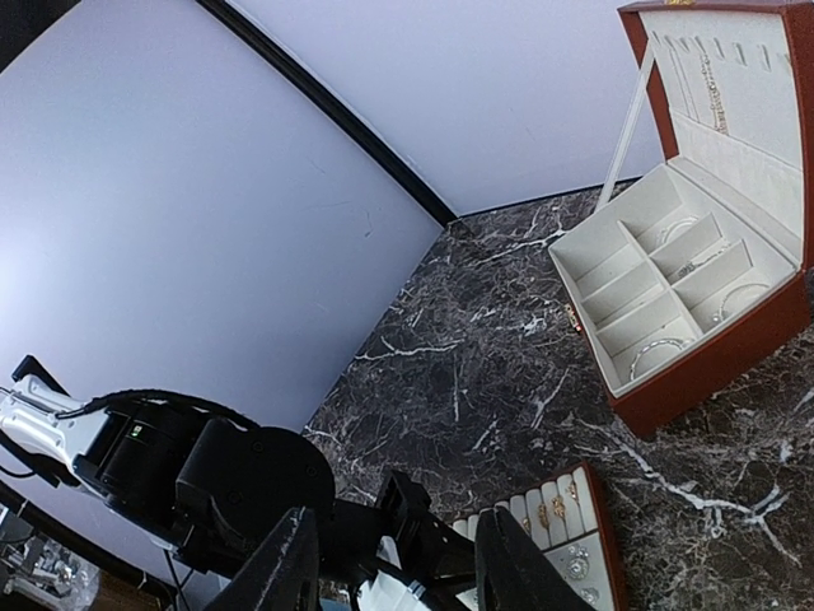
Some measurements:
* **fingertips → the open box near (712, 357):** 27.2 cm.
